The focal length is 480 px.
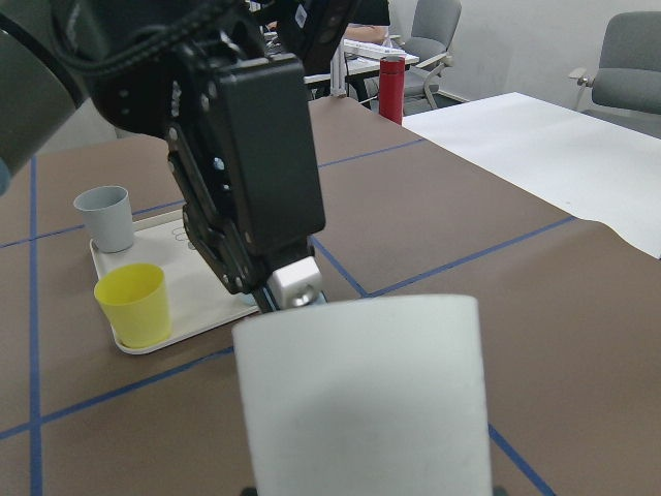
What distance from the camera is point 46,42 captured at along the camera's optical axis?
0.874 feet

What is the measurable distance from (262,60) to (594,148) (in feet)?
4.319

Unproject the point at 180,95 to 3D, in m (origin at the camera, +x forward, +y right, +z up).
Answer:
(0.189, -0.060, 0.060)

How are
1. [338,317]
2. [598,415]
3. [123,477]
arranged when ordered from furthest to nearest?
[598,415] → [123,477] → [338,317]

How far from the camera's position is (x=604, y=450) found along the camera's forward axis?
1.451 feet

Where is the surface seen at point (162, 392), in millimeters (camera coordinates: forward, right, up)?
(518, -183, -158)

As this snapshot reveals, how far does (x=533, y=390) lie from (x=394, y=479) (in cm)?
45.0

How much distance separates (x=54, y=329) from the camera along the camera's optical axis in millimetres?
607

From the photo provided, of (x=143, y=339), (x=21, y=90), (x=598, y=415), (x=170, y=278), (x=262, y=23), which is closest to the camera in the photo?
(x=262, y=23)

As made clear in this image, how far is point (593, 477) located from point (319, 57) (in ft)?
1.387

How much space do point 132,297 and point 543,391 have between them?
47.6cm

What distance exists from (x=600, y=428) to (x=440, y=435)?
1.441ft

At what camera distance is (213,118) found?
0.168 metres

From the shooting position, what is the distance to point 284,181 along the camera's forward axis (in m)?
0.179

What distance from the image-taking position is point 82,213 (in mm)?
693

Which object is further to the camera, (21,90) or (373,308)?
(21,90)

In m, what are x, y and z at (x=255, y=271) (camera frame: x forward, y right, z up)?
(0.197, -0.031, -0.010)

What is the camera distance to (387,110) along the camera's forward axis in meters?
1.251

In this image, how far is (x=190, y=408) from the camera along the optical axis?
49.8 centimetres

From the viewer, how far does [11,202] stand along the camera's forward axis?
2.957ft

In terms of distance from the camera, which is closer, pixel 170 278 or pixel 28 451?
pixel 28 451

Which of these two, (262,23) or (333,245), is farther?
(333,245)

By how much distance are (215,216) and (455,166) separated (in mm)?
818
